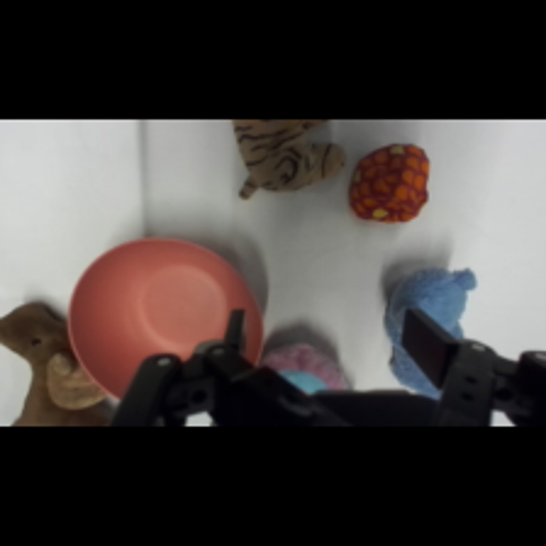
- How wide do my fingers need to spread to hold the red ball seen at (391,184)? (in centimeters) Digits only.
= 5.9
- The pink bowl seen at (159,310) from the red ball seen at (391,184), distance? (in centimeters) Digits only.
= 25.8
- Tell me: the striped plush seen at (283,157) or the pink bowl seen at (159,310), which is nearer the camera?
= striped plush
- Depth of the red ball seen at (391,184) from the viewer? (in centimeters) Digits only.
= 24.2
